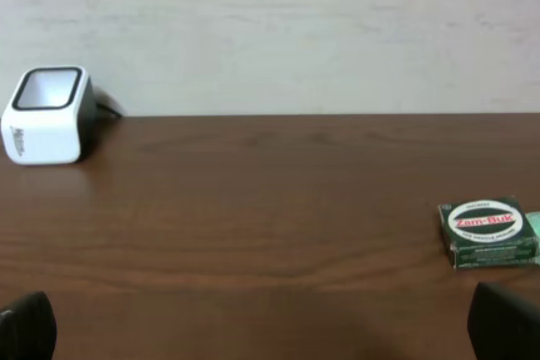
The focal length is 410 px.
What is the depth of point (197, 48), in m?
0.57
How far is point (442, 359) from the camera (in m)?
0.27
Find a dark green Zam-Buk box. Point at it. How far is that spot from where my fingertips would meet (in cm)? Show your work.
Where the fingertips would meet: pixel (253, 327), depth ≈ 9.5 cm
Dark green Zam-Buk box: pixel (490, 236), depth ≈ 33.3 cm
Forward = object depth − fingertip depth = 33.3 − 9.5 = 23.8 cm
Right of the fingertips ≈ 19.5 cm
Down from the fingertips ≈ 1.4 cm
Distance = √(forward² + right² + down²) = √(23.8² + 19.5² + 1.4²) = 30.8 cm
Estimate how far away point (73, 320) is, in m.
0.30
